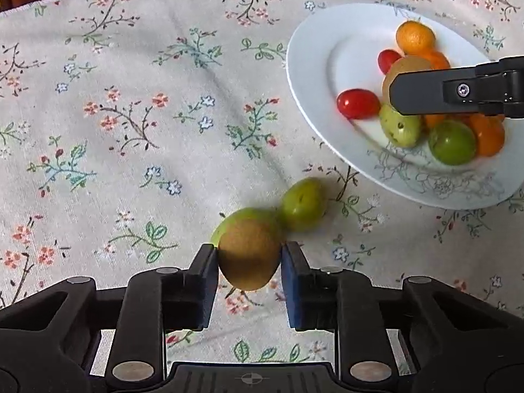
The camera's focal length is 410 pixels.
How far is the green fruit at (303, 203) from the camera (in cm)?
21.4
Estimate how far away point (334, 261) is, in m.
0.21
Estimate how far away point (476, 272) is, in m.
0.21
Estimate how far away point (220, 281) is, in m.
0.19
